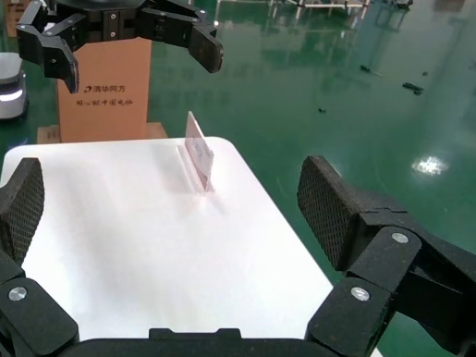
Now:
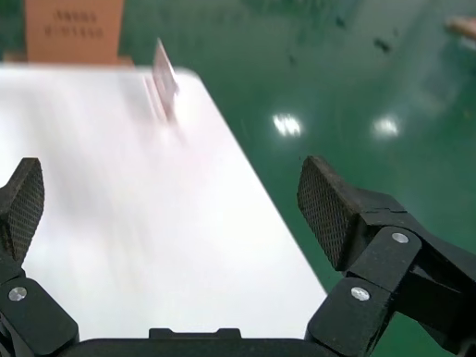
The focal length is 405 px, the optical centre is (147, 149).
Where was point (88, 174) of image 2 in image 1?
[127, 246]
